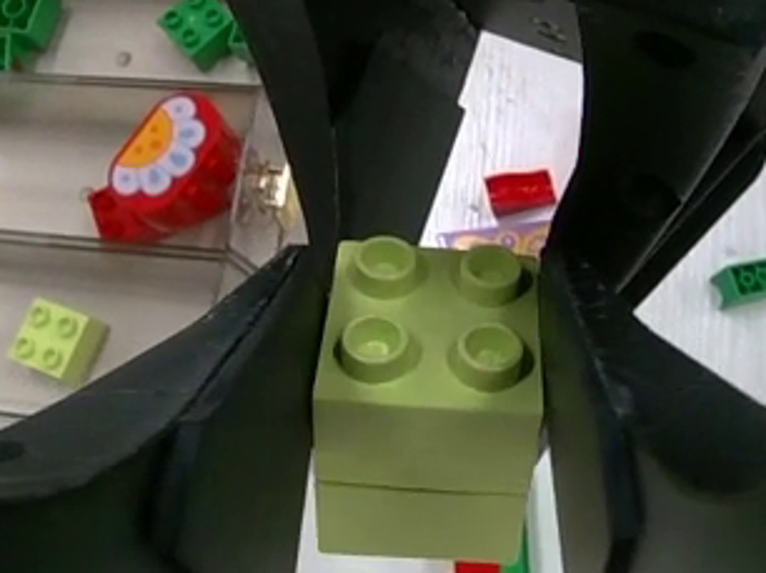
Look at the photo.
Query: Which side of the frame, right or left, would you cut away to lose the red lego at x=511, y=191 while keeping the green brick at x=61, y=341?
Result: right
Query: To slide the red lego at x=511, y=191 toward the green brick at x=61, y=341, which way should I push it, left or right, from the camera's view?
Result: left
